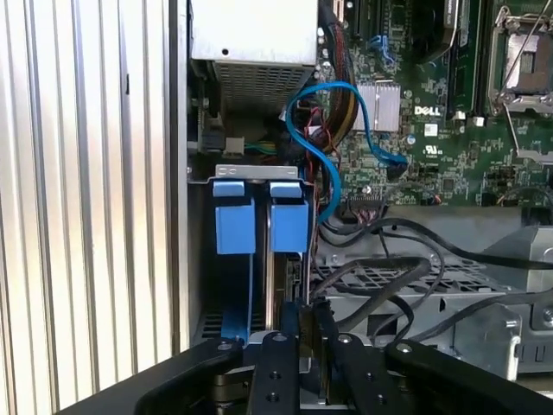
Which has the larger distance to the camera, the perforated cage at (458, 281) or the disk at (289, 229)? the perforated cage
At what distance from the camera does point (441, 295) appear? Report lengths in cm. 26.7 centimeters
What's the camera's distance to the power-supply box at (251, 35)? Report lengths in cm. 16.6 centimeters
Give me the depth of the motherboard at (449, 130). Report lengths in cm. 33.3 centimeters
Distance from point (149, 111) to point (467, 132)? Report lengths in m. 0.310 meters
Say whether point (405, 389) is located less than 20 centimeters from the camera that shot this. yep
